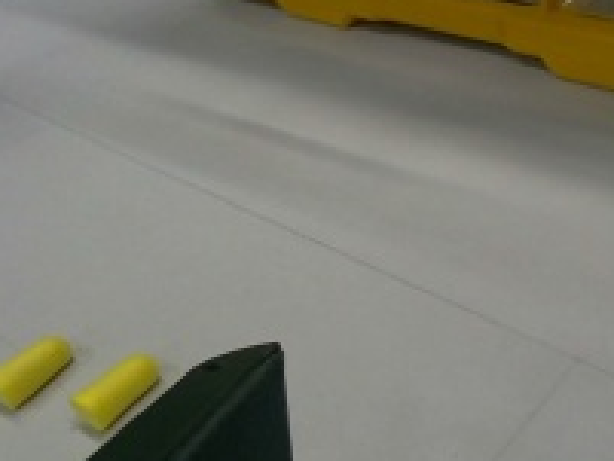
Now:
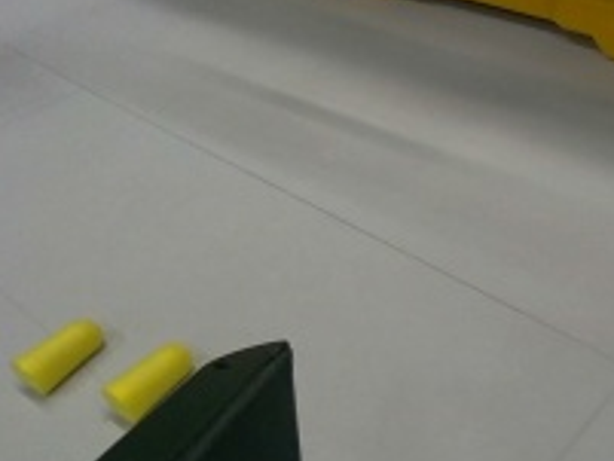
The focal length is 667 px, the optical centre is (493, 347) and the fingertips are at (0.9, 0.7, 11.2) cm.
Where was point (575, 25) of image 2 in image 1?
[524, 48]
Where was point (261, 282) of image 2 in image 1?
[228, 296]
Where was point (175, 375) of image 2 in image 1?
[142, 385]
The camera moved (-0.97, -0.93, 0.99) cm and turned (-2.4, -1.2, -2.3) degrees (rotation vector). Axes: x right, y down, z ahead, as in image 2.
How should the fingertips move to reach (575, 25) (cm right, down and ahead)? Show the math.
Same point in image 1: (524, 48)
Lens distortion: small, but the point shifts too little to triangulate reliably
Estimated depth ≈ 29.7 cm
Right of the camera = (x − centre x) × depth ÷ focal length = (575 − 493) × 29.7 ÷ 667 = 3.7 cm
Down from the camera = (y − centre y) × depth ÷ focal length = (25 − 347) × 29.7 ÷ 667 = -14.3 cm
Offset = (right, down, depth) − fingertips = (3.7, -14.3, 29.7) − (0.9, 0.7, 11.2) = (2.8, -15.0, 18.5) cm
Would closing now pinch that exact spot? no
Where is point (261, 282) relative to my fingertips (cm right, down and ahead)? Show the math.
Same point in image 1: (228, 296)
Lens distortion: small
With the camera's turn undone = (228, 296) rotated by (2.4, 1.2, 2.3) degrees = (246, 258)
Shift in y = 258 − 282 = -24 px
Pixels from centre = 258 − 347 = -89 px
Depth = (focal length × move down − pixels from centre × move ahead) ÷ shift = (667 × (-0.93) − (-89) × 0.99) ÷ (-24) = (-620.31 − (-88.11)) ÷ (-24) = -532.2 ÷ (-24) = 22.2 cm
Right of the camera = (x − centre x) × depth ÷ focal length = (261 − 493) × 22.2 ÷ 667 = -7.7 cm
Down from the camera = (y − centre y) × depth ÷ focal length = (282 − 347) × 22.2 ÷ 667 = -2.2 cm
Offset = (right, down, depth) − fingertips = (-7.7, -2.2, 22.2) − (0.9, 0.7, 11.2) = (-8.6, -2.9, 11.0) cm
Would closing now pinch that exact spot? no
